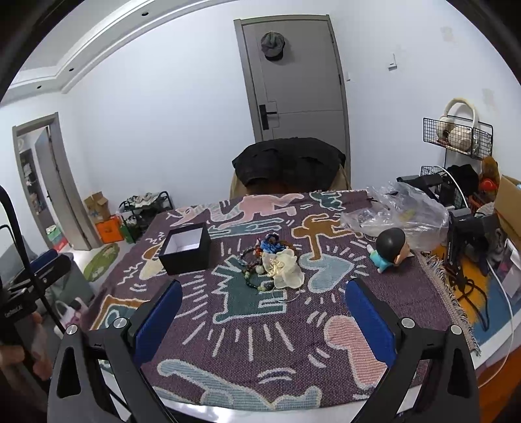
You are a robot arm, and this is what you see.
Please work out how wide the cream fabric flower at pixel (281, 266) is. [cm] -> About 6.1 cm.
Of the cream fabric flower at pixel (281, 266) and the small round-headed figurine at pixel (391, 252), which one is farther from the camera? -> The cream fabric flower.
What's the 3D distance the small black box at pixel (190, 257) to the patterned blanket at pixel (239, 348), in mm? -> ~225 mm
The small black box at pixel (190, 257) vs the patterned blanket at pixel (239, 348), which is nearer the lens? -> the patterned blanket
